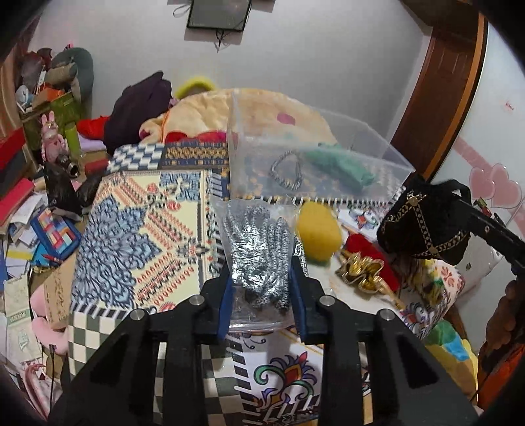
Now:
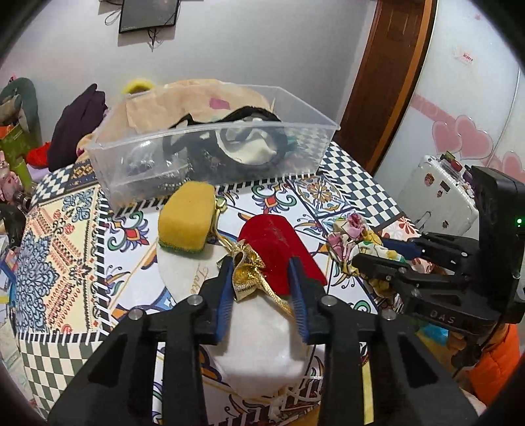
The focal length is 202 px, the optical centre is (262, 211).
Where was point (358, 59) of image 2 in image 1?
[409, 92]
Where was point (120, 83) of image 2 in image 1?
[183, 76]
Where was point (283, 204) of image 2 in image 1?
[370, 223]
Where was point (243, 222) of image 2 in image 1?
[347, 234]
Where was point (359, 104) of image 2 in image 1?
[405, 137]
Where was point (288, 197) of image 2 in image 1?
[372, 218]
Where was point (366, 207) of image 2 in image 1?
hidden
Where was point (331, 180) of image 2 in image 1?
hidden
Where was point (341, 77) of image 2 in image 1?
[391, 108]
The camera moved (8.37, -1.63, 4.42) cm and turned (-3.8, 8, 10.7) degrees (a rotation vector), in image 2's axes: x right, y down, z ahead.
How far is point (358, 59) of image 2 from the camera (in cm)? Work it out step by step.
Match in image 1: (409, 92)
Lens distortion: too large to triangulate
Estimated depth ≈ 159.5 cm
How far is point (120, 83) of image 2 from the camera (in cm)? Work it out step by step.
Match in image 1: (183, 76)
Lens distortion: too large to triangulate
Estimated depth ≈ 94.5 cm
